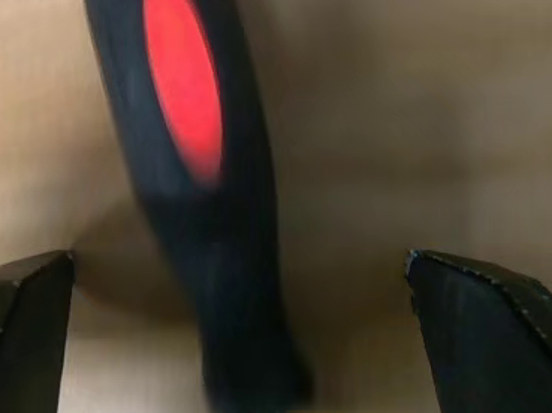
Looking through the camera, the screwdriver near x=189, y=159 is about nine centimetres away.
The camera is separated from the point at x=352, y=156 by eleven centimetres.
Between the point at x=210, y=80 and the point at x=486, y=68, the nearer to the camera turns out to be the point at x=210, y=80.
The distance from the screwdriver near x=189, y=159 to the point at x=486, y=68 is six centimetres.
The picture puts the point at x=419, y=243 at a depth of eleven centimetres.
